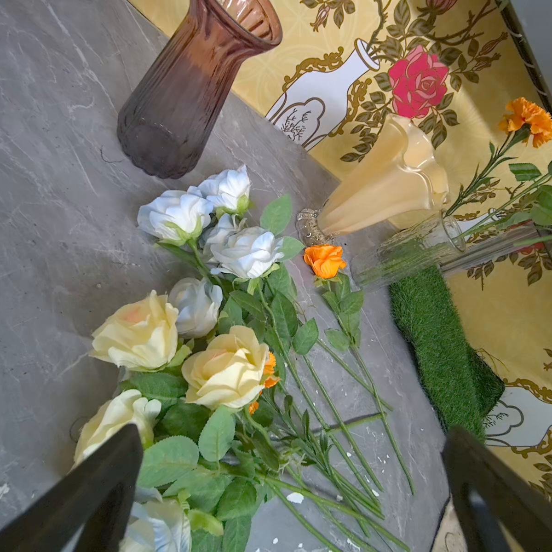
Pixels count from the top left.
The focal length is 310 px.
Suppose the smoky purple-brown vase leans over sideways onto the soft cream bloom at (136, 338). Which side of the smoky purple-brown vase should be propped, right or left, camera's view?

left

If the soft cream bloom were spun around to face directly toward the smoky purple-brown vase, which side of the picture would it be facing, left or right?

right

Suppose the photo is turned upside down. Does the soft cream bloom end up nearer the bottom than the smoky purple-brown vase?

no

